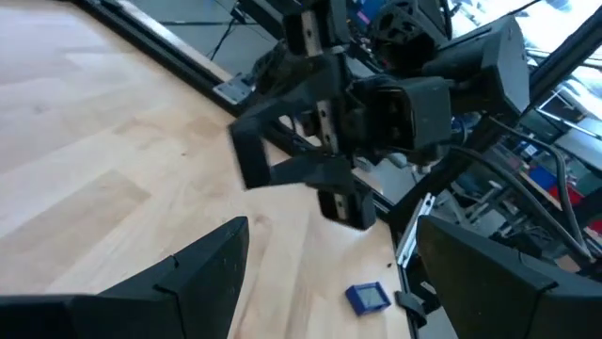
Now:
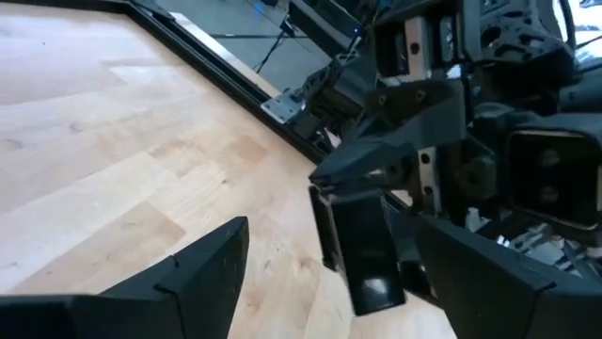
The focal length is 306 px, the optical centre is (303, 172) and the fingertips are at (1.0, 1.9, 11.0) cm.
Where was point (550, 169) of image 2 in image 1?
[395, 115]
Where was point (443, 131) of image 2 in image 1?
[323, 91]
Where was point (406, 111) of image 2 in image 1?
[300, 78]
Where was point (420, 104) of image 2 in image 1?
[310, 73]
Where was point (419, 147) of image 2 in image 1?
[311, 103]
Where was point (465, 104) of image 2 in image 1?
[340, 71]
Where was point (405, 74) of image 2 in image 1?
[306, 53]
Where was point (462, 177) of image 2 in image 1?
[345, 124]
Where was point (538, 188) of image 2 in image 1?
[390, 128]
